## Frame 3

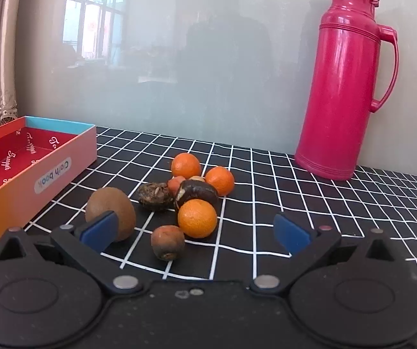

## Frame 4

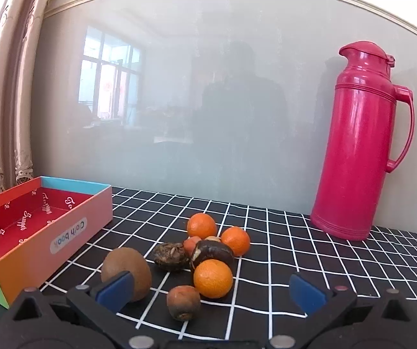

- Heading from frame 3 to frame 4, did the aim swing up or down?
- up
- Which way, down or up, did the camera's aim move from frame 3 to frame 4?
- up
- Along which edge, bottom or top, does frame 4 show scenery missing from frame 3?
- top
